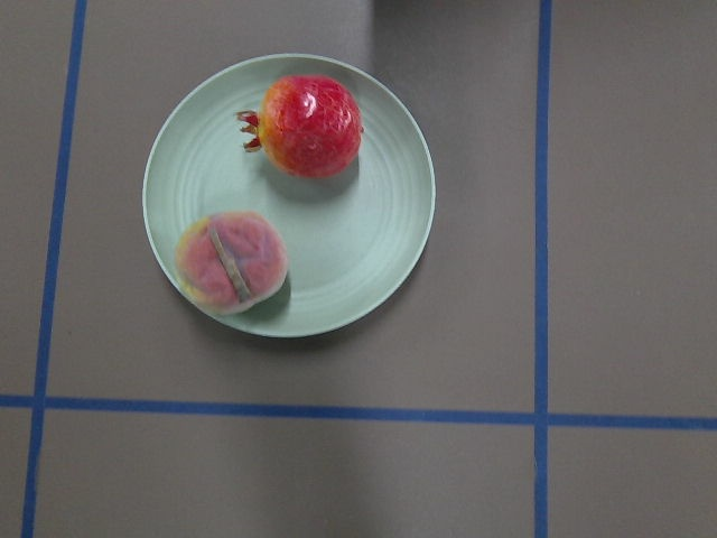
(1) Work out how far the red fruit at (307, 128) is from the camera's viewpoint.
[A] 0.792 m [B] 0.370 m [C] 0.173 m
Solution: B
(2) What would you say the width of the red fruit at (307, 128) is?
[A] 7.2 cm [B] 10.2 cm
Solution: A
